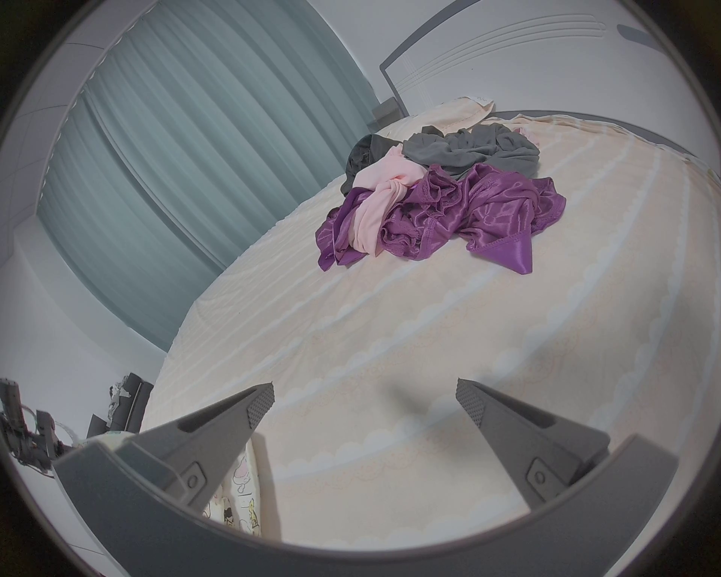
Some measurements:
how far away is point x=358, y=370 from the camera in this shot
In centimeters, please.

Somewhere near 18.1 cm.

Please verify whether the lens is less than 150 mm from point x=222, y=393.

no

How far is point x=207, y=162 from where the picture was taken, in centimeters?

Depth: 96.8 cm.

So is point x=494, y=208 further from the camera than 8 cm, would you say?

yes

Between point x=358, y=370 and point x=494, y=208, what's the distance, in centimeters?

About 21.5 cm.

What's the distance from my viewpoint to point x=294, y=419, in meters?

It's roughly 0.176 m from the lens.

